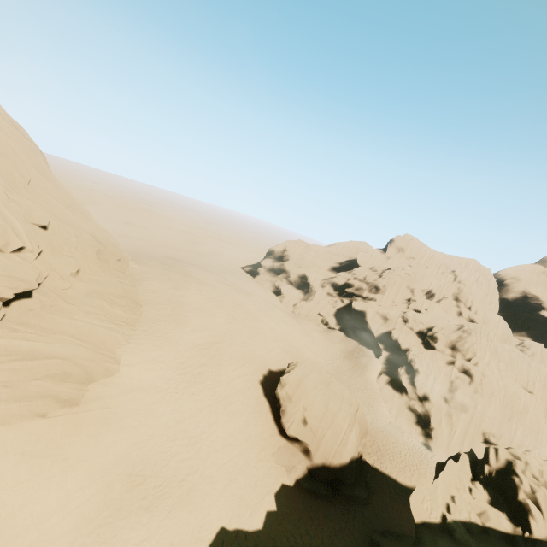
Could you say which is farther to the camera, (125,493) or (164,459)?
(164,459)

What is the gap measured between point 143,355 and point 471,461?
24376 mm

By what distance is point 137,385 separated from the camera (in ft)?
65.4

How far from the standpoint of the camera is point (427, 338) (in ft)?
151

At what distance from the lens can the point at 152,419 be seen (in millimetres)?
18609

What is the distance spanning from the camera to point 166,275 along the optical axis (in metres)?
40.1

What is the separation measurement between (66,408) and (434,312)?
58.5 m

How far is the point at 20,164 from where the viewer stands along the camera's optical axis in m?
19.6

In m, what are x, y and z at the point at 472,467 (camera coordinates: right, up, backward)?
(12.53, -12.26, -17.25)

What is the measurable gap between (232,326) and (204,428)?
15.1 meters

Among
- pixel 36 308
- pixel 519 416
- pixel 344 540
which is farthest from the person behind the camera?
pixel 519 416

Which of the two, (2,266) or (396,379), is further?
(396,379)

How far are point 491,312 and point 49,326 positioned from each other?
74074 mm

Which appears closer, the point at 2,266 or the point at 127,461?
the point at 2,266

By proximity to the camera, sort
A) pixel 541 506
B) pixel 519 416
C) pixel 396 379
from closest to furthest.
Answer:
pixel 541 506 < pixel 519 416 < pixel 396 379

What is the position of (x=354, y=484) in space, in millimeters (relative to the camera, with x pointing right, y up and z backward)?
(6778, -17681, -22953)

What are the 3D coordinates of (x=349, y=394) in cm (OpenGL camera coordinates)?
(762, -1218, -2755)

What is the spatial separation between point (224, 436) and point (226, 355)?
29.0 ft

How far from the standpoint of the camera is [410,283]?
59.3 m

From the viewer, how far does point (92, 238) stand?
2428cm

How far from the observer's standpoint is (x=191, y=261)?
7431cm

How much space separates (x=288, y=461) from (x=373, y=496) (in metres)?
8.76

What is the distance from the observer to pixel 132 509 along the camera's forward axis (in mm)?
14281
